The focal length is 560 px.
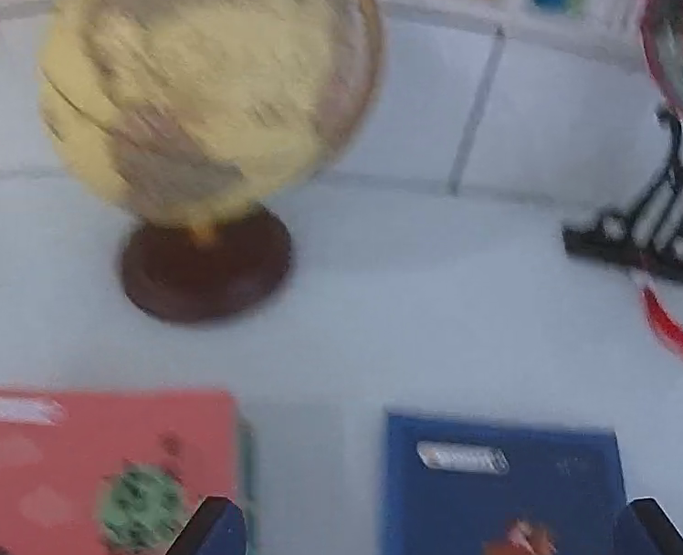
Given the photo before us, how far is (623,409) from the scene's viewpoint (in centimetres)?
37.2

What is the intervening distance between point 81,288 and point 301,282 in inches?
6.78

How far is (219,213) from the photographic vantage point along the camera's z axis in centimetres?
30.7

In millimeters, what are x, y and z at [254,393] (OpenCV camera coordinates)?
(-57, 73, 352)

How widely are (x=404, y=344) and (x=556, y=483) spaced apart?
14.3cm

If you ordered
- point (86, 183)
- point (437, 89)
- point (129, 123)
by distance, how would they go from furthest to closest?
point (437, 89) > point (86, 183) > point (129, 123)

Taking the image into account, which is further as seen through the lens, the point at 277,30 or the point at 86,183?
the point at 86,183

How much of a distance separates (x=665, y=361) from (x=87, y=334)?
45.6cm

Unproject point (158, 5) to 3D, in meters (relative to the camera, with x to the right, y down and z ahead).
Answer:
(-0.086, -0.124, 0.225)

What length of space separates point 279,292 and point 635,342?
0.29 m

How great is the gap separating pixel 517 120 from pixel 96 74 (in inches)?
14.49

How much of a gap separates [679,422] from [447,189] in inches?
11.86

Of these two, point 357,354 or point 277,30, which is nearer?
point 277,30

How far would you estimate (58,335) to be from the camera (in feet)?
1.21

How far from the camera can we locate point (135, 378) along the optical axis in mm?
350

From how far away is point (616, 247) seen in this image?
483mm

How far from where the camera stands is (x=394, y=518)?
29.7cm

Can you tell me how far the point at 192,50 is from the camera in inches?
9.12

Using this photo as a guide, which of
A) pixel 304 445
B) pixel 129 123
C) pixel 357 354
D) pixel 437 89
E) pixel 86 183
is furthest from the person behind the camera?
pixel 437 89

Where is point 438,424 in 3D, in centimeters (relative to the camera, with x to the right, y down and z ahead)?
(6.2, 9.3, 34.7)

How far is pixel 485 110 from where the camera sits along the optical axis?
47.1cm

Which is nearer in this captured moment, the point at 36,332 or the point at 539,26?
the point at 36,332

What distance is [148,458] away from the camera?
0.26 metres
